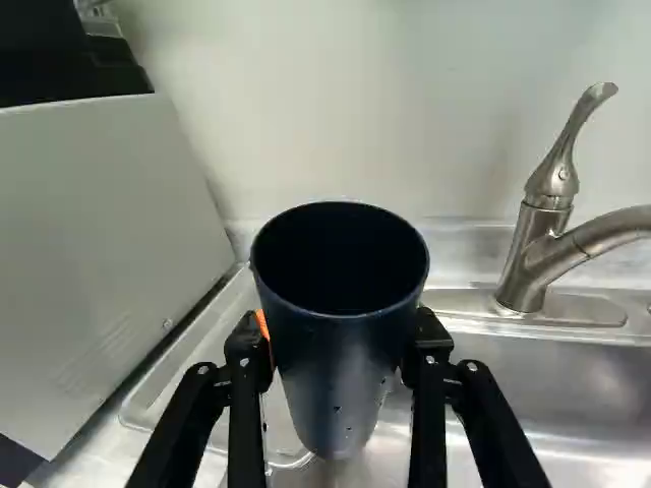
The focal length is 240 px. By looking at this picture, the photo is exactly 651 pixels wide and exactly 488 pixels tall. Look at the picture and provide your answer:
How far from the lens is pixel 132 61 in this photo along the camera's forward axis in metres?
0.31

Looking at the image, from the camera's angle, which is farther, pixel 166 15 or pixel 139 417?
pixel 166 15

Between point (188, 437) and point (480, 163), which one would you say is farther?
point (480, 163)

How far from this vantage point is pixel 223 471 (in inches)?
8.97

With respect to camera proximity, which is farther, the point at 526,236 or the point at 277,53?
the point at 277,53

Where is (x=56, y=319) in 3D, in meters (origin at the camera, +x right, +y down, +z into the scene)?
(-0.275, 0.066, 0.233)

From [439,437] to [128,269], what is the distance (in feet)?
1.19

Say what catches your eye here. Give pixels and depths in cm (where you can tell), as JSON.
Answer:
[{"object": "dark blue cup", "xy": [340, 395]}, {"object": "microwave", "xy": [98, 263], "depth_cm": 26.6}, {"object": "tray", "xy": [165, 384], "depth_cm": 31.2}]

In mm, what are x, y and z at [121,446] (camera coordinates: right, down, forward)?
(-231, 210, 254)

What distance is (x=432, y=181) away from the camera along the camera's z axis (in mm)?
386

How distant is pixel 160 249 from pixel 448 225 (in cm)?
43.4

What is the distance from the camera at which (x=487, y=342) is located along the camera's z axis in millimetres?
329

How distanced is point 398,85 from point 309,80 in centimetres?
12.7

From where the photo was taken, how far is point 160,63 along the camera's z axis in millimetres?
384

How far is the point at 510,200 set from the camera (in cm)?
37.4

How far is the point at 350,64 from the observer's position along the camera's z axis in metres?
0.33

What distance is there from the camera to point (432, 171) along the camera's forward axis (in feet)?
1.24

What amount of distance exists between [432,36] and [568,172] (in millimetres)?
225
